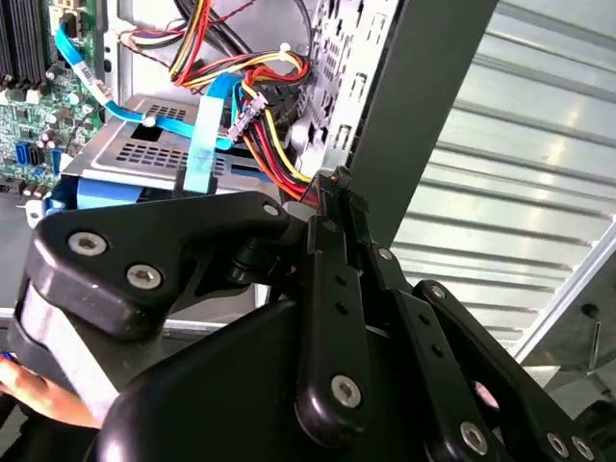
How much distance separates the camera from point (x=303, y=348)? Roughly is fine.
Around 3 inches.
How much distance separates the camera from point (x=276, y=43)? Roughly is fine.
Around 11 inches.
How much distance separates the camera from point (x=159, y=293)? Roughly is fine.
Around 3 inches.
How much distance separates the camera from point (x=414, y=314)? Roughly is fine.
Around 4 inches.
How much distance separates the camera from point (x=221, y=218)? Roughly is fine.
Around 4 inches.
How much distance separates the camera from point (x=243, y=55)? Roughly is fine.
Around 9 inches.
